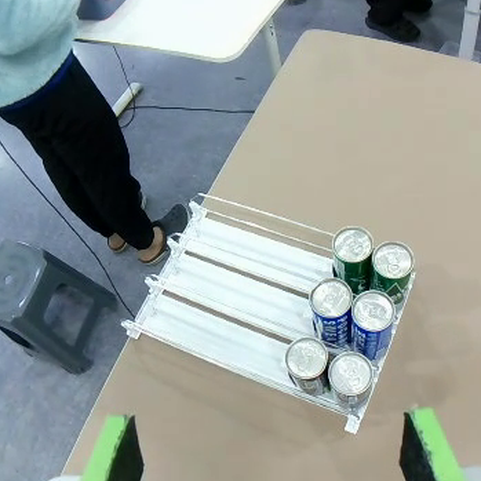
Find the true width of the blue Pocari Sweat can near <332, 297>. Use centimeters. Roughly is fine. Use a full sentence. To fit around the blue Pocari Sweat can near <332, 297>, the fingers should spread 4 centimeters.
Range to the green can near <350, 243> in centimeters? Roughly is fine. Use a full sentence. The image puts the green can near <350, 243> at a depth of 61 centimeters.
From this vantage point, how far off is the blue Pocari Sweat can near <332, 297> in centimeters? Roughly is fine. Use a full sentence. The blue Pocari Sweat can near <332, 297> is at a depth of 59 centimeters.
